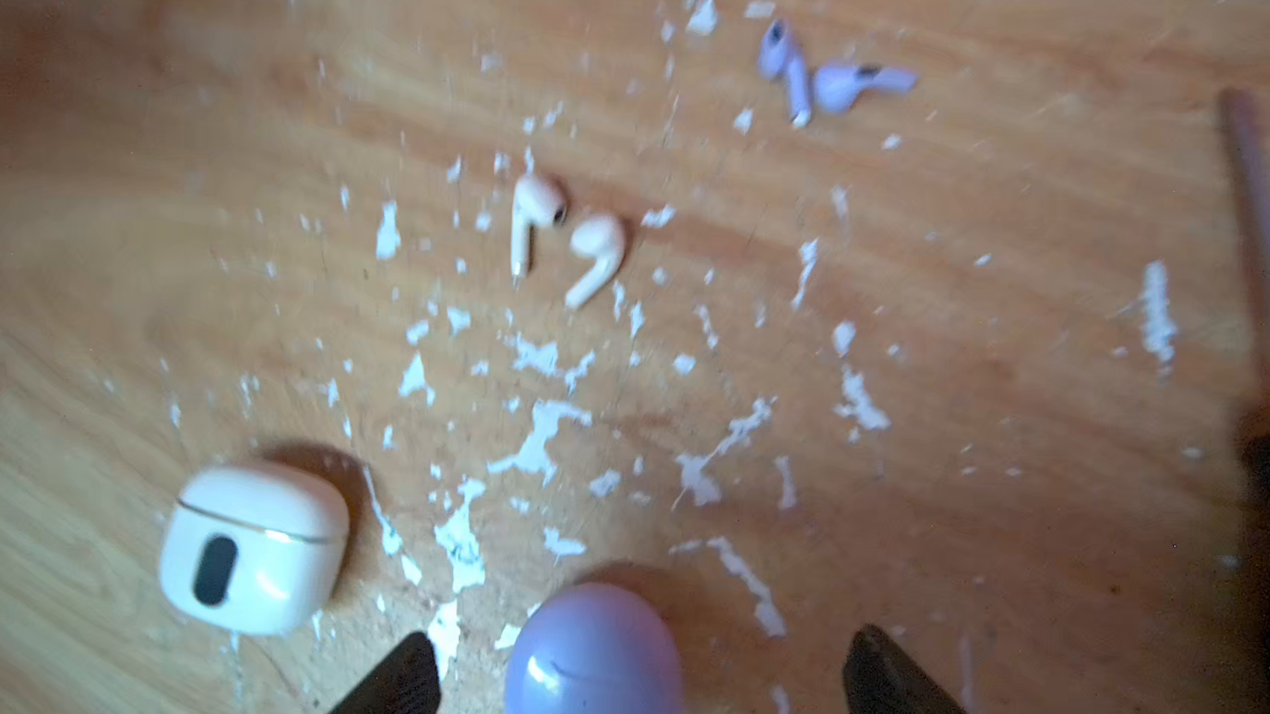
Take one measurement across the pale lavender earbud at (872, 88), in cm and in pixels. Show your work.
True size ~ 3.3 cm
Endpoints: (814, 88), (911, 88)
Apparent size = 911 - 814 = 97 px
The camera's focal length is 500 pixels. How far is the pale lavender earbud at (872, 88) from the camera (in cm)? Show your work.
Distance = focal length * true size / apparent size = 500 * 3.3 / 97 = 17.0 cm
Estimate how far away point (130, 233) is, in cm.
20.4
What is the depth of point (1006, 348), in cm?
15.5
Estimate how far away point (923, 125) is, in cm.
17.1
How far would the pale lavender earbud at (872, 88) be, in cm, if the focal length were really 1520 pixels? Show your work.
Distance = focal length * true size / apparent size = 1520 * 3.3 / 97 = 51.7 cm
